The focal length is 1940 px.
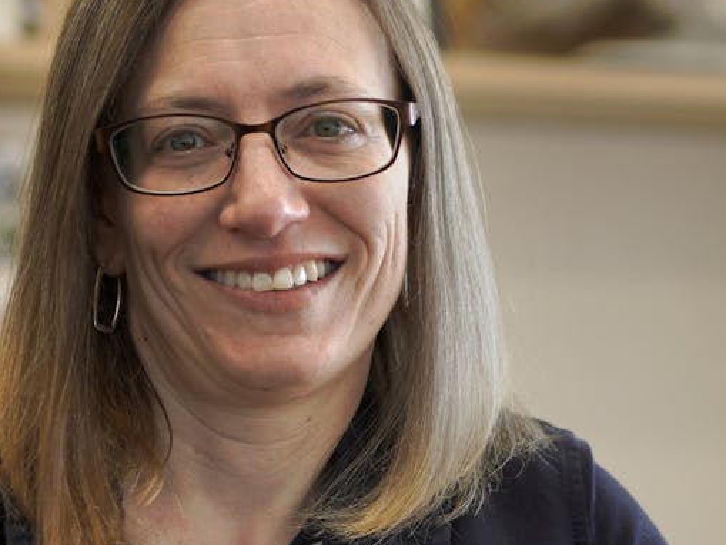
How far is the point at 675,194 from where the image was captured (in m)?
2.88

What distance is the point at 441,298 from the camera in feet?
4.48

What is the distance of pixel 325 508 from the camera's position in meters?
1.31

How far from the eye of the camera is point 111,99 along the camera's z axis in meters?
1.27

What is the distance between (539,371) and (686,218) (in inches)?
13.3

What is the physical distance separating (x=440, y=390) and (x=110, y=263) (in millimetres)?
244

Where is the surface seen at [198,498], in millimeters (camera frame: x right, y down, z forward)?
(-111, 153, 1306)

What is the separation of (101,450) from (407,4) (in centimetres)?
37

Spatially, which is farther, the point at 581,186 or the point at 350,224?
the point at 581,186

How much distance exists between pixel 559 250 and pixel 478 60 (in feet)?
1.31

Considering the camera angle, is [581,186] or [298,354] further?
[581,186]

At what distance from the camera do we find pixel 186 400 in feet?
4.33

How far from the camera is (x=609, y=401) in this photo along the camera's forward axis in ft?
9.28

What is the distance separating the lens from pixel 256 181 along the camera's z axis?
1241 millimetres

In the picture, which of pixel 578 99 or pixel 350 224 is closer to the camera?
pixel 350 224

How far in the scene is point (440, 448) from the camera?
133cm

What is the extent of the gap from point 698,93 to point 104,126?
1.46 metres

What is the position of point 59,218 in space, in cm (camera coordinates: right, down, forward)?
(-20, -4, 128)

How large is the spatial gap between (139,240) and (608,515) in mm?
381

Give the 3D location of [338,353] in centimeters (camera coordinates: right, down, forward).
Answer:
(-2, 5, 128)

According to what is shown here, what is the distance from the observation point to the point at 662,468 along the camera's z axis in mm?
2849
